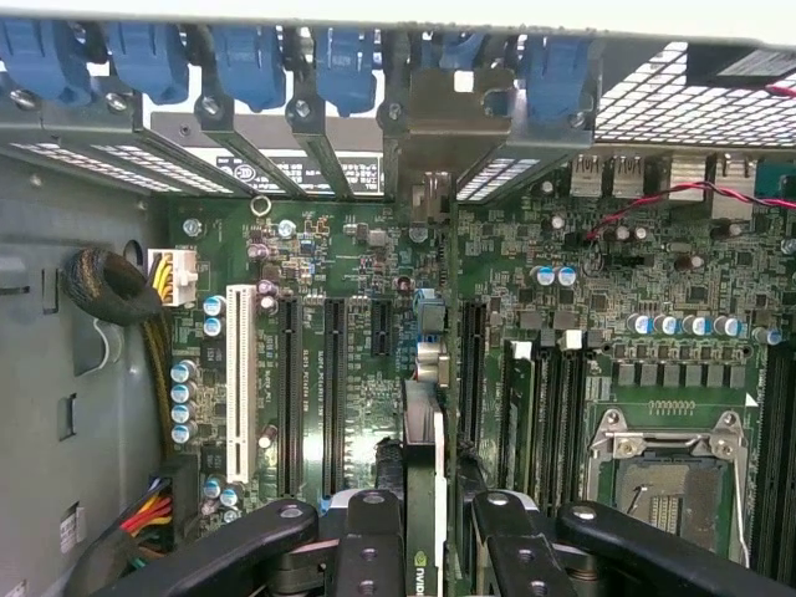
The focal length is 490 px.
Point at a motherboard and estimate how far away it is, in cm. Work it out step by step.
Location: (610, 351)
Edges: (174, 337), (768, 371)
Apparent size = √((768 - 174)² + (371 - 337)²) = 595 px
True size ≈ 27.4 cm
Depth = focal length × true size / apparent size = 490 × 27.4 / 595 = 22.6 cm
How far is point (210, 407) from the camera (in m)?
0.22
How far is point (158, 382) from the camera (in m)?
0.22
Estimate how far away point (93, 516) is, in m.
0.18
